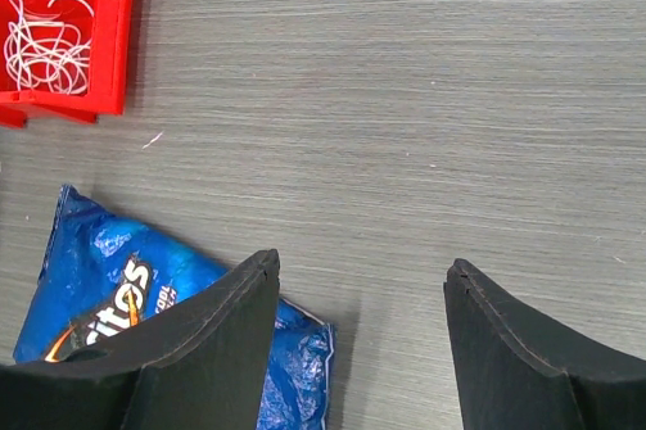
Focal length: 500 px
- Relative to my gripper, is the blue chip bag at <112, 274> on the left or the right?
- left
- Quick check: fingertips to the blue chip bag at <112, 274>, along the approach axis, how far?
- 0.142 m
